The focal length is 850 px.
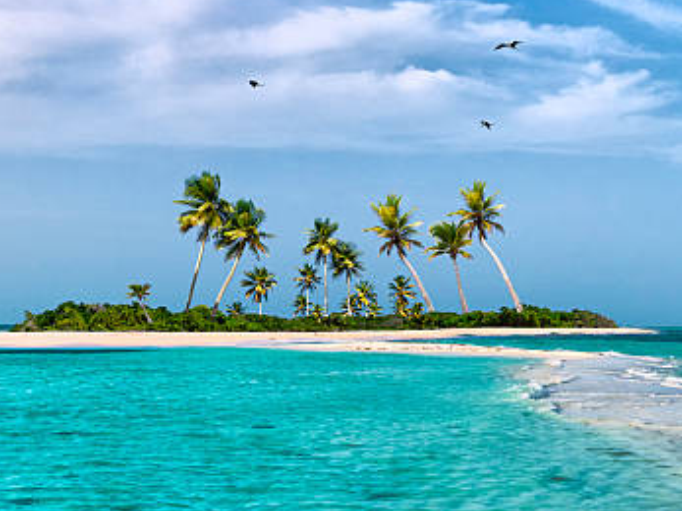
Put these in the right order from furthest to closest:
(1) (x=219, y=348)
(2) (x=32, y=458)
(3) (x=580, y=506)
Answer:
(1) (x=219, y=348) → (2) (x=32, y=458) → (3) (x=580, y=506)

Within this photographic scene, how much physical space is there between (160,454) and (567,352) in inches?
1674

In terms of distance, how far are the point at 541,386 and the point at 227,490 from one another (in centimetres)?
1677

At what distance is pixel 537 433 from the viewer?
15.0m

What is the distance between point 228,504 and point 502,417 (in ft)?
31.2

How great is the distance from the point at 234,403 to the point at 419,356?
28459 mm

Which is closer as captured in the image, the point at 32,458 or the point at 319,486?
the point at 319,486

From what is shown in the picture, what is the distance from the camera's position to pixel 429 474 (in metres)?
11.0

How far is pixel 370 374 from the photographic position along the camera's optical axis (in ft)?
109

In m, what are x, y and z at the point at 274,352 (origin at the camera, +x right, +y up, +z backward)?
(-4.39, -6.50, -56.57)

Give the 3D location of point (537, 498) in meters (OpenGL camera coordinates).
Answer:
(2.23, -2.76, -9.42)

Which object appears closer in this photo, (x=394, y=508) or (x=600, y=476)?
(x=394, y=508)

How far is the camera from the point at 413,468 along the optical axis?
11462 mm

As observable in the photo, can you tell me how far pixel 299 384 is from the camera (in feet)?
92.6

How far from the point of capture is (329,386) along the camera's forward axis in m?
27.3

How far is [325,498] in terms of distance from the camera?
9.60m

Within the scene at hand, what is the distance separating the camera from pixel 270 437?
15014mm

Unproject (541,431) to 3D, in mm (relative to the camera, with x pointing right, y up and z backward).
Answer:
(3663, -3222, -15221)

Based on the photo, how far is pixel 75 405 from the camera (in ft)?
70.8

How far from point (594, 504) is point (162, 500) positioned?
15.8 ft

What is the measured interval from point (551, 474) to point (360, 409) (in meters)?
9.21

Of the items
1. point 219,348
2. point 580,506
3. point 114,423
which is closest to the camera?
point 580,506

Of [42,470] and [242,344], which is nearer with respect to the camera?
[42,470]
